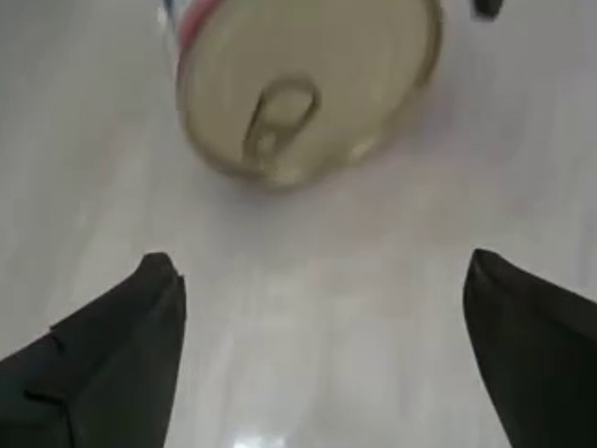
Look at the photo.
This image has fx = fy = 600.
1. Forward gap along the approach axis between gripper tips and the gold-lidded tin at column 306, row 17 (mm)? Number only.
80
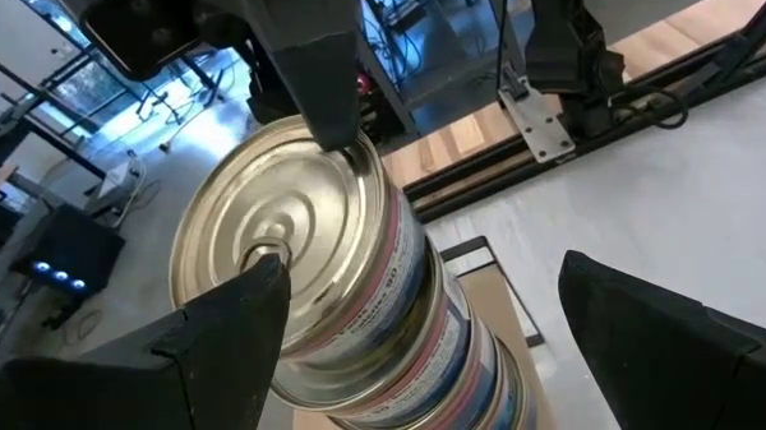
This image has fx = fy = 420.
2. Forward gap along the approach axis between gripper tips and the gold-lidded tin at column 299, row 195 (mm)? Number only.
34
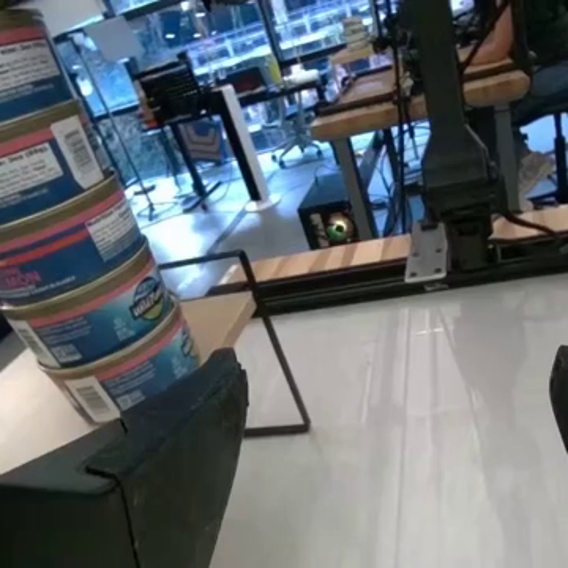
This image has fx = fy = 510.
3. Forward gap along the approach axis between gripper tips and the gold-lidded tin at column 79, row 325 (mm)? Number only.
144
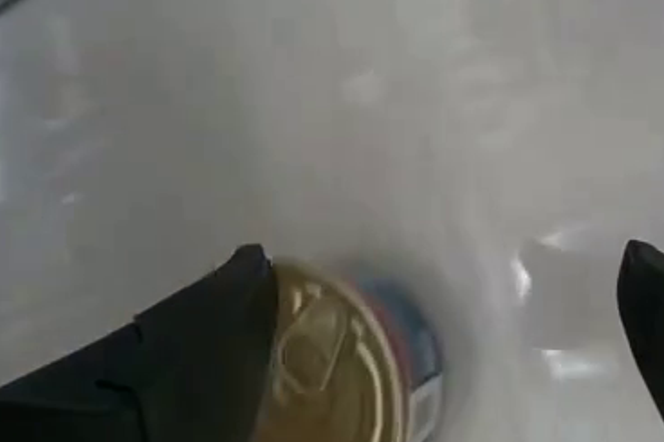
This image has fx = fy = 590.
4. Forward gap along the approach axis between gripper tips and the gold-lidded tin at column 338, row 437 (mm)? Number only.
43
